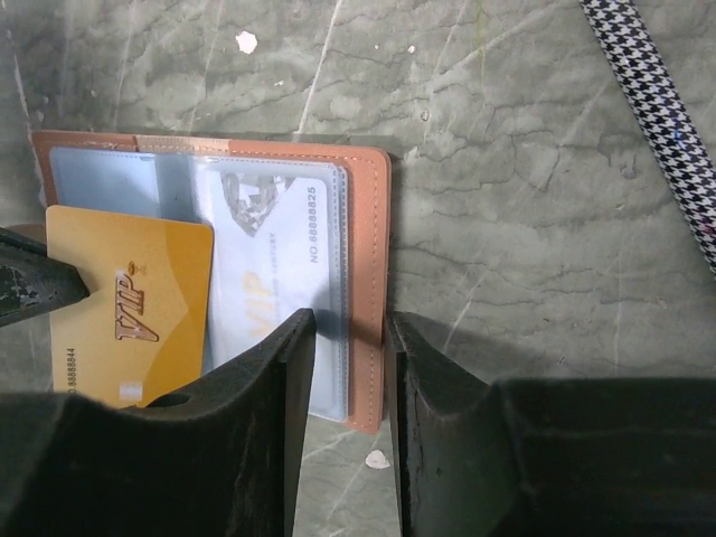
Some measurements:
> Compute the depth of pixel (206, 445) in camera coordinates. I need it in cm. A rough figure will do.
5
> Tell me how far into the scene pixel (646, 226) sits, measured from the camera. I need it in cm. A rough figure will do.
11
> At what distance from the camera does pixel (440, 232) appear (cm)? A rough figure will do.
14
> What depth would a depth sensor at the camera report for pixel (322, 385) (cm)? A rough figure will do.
16
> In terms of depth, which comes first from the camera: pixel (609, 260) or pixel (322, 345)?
pixel (609, 260)
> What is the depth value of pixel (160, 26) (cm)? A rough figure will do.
15
